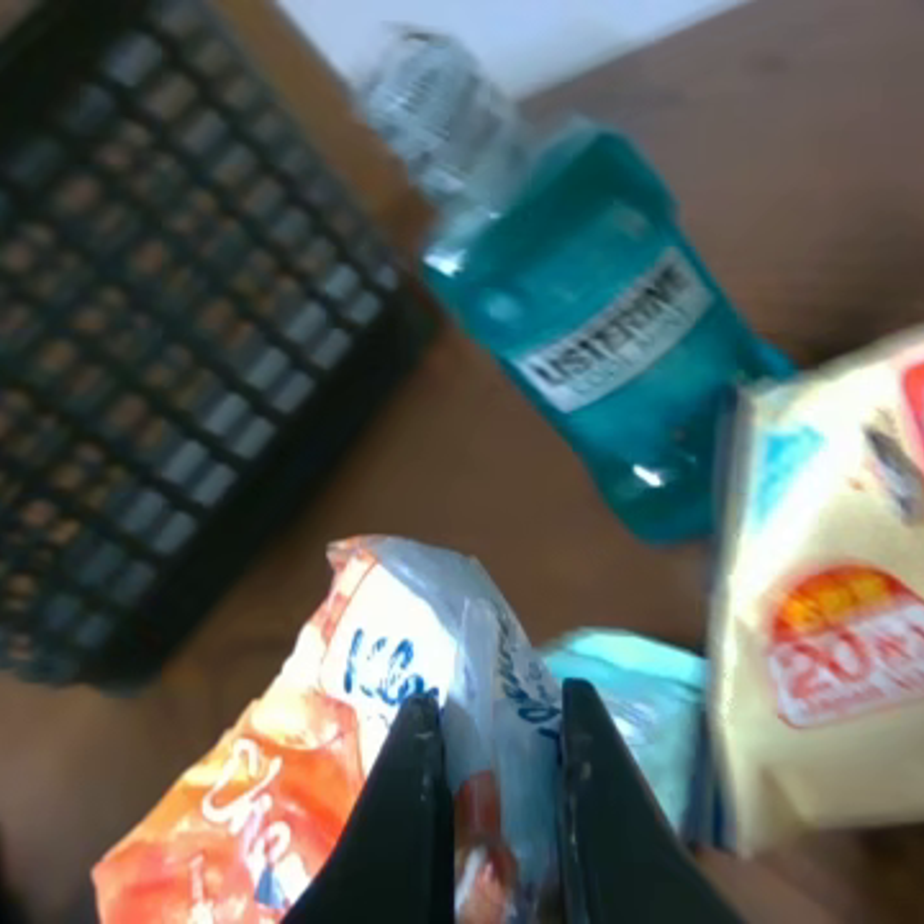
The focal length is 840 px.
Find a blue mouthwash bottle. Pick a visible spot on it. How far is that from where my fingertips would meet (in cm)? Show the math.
Where the fingertips would meet: at (480, 764), depth: about 9.5 cm
Blue mouthwash bottle: at (573, 283), depth: about 23.2 cm
Forward = object depth - fingertip depth = 23.2 - 9.5 = 13.7 cm
Right of the fingertips: about 2.6 cm
Down from the fingertips: about -8.4 cm
Distance = sqrt(forward^2 + right^2 + down^2) = sqrt(13.7^2 + 2.6^2 + (-8.4)^2) = 16.3 cm
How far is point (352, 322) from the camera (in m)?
0.51
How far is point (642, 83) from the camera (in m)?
0.60
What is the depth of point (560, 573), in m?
0.32
